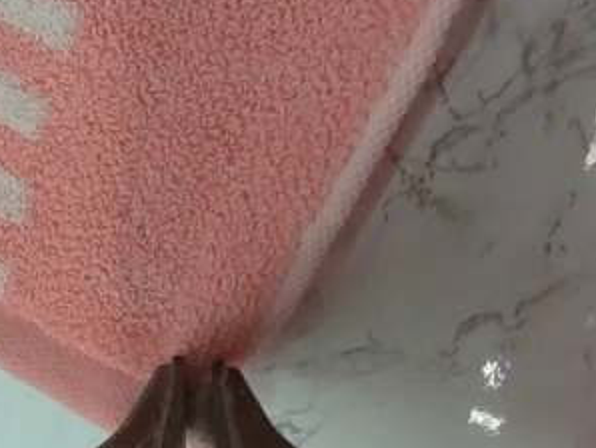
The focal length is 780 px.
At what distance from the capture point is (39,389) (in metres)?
0.17

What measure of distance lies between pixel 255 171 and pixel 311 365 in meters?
0.04

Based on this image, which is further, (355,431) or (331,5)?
(355,431)

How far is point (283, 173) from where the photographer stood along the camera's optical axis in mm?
136

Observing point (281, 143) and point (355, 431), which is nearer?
point (281, 143)

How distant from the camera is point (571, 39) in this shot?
12.3cm

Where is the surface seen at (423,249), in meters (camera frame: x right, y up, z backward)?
(0.022, -0.005, -0.140)

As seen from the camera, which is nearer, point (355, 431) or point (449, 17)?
point (449, 17)

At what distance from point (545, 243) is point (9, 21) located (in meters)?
0.10

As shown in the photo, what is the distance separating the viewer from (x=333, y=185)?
13.6 cm

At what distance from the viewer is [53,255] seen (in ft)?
0.49

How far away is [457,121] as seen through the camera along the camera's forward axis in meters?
0.13

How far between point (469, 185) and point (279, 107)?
3.4 cm

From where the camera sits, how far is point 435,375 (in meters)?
0.15

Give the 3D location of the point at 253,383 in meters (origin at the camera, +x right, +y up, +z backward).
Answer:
(-0.009, -0.033, -0.159)

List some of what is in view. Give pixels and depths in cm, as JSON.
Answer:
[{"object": "pink towel", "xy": [173, 55], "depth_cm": 13.2}]

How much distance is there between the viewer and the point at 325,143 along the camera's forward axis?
133 millimetres
